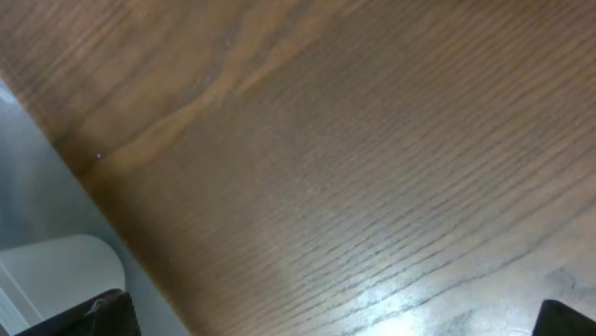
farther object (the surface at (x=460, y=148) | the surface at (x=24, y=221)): the surface at (x=24, y=221)
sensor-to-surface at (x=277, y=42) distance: 0.24 m
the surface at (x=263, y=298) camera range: 0.27 m
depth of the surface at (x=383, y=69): 0.22 m
